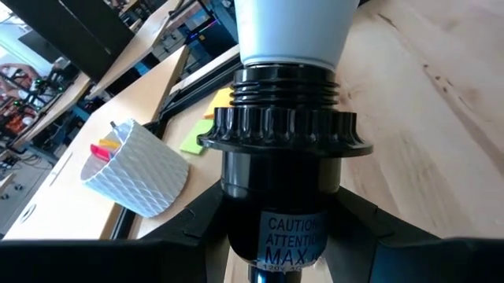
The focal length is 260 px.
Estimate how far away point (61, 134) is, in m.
3.12
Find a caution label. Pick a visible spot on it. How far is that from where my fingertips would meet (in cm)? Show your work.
Where the fingertips would meet: at (277, 187), depth: about 11.0 cm
Caution label: at (293, 234), depth: about 7.5 cm
Ahead = object depth - fingertip depth = 7.5 - 11.0 = -3.5 cm
Right of the fingertips: about 0.2 cm
Down from the fingertips: about 0.8 cm
Straight-line distance = sqrt(ahead^2 + right^2 + down^2) = sqrt((-3.5)^2 + 0.2^2 + 0.8^2) = 3.6 cm
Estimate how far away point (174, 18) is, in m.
2.05
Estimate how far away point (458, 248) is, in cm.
3.8
